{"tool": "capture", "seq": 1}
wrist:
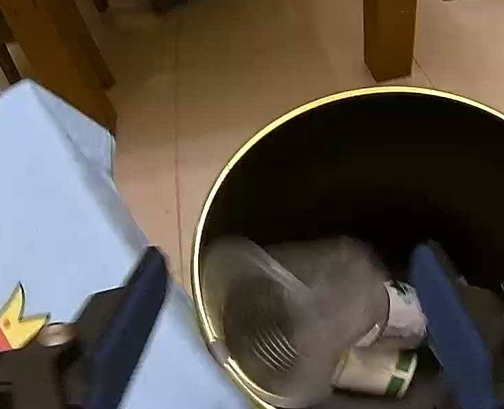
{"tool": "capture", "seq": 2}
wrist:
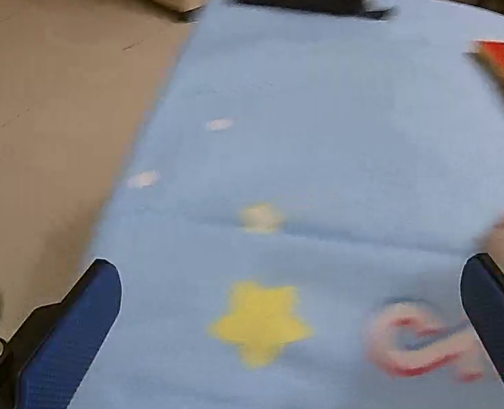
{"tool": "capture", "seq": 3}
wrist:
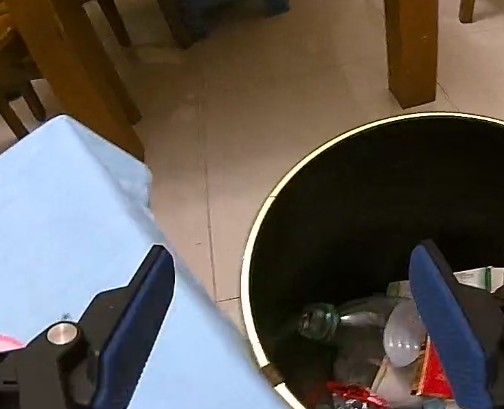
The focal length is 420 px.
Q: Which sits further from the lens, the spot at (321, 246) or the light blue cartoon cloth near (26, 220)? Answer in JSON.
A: {"answer": "spot at (321, 246)"}
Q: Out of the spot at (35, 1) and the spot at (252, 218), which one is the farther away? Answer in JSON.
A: {"answer": "spot at (252, 218)"}
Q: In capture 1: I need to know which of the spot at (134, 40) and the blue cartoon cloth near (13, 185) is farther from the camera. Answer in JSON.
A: {"answer": "spot at (134, 40)"}
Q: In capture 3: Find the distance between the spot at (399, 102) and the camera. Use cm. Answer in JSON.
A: {"answer_cm": 93.1}
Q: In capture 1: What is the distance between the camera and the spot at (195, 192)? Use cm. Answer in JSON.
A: {"answer_cm": 85.8}
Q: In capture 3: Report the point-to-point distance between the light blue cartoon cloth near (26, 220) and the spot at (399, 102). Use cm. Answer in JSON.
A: {"answer_cm": 86.9}
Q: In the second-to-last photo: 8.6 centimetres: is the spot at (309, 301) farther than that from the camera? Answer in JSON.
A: {"answer": true}
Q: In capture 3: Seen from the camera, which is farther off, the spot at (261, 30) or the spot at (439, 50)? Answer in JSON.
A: {"answer": "spot at (261, 30)"}
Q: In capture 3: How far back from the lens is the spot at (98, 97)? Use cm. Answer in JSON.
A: {"answer_cm": 83.0}
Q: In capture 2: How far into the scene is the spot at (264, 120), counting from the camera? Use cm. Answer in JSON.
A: {"answer_cm": 26.0}
